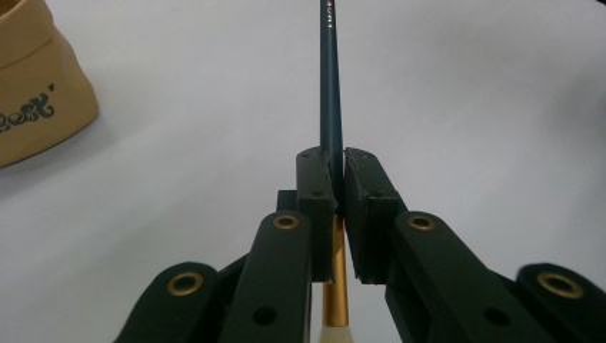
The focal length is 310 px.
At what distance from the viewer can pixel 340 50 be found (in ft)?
0.866

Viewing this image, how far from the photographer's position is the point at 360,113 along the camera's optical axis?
0.230 metres

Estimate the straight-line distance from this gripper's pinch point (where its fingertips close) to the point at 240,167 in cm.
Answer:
9.4

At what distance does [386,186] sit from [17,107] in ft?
0.579

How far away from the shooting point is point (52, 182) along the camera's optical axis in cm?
17.1

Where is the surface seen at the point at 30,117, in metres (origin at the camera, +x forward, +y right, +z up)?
(0.156, -0.138, 0.027)

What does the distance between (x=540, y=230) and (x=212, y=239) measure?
20.6 centimetres

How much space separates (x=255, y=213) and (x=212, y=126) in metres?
0.069

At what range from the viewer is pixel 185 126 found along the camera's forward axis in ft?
0.664

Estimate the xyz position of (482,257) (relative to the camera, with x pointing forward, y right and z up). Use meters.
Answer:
(0.184, 0.108, -0.052)

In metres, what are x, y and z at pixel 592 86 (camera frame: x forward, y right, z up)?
(0.284, 0.269, 0.078)

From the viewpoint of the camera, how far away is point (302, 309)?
5.0cm

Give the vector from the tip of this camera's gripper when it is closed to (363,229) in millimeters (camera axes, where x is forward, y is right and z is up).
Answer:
(-34, 5, -8)

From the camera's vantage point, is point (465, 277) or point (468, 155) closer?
point (465, 277)

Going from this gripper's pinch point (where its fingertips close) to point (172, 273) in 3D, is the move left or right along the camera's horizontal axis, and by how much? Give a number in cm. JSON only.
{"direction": "left", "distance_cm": 3.6}

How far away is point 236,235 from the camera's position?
0.559ft

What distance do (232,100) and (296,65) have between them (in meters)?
0.063

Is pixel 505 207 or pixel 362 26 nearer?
pixel 505 207

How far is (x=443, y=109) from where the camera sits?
0.800 ft

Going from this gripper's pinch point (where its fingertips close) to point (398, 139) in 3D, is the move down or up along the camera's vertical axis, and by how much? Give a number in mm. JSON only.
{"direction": "up", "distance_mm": 29}

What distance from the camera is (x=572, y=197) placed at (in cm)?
21.6

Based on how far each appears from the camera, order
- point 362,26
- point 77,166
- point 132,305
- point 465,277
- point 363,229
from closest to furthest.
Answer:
point 465,277 → point 363,229 → point 132,305 → point 77,166 → point 362,26

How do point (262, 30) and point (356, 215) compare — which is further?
point (262, 30)

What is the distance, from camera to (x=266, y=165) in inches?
7.72

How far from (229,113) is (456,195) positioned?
0.532 feet

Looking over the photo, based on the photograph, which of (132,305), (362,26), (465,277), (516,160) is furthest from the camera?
(362,26)

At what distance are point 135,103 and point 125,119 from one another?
0.046 ft
